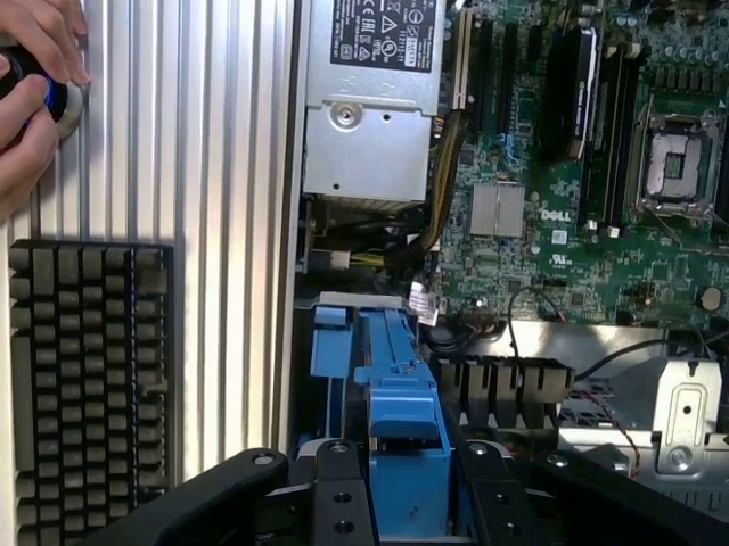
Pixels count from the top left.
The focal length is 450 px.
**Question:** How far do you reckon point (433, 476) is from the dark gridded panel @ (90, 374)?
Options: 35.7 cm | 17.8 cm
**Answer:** 35.7 cm

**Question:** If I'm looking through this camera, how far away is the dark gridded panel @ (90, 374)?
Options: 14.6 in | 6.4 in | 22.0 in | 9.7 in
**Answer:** 14.6 in

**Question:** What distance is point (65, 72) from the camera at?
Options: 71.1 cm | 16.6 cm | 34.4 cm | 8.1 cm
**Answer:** 34.4 cm

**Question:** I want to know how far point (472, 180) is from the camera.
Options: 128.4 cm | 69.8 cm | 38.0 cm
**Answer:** 38.0 cm

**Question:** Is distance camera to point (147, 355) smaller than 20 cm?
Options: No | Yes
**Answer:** No

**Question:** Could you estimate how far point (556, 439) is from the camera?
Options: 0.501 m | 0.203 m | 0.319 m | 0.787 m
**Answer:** 0.319 m

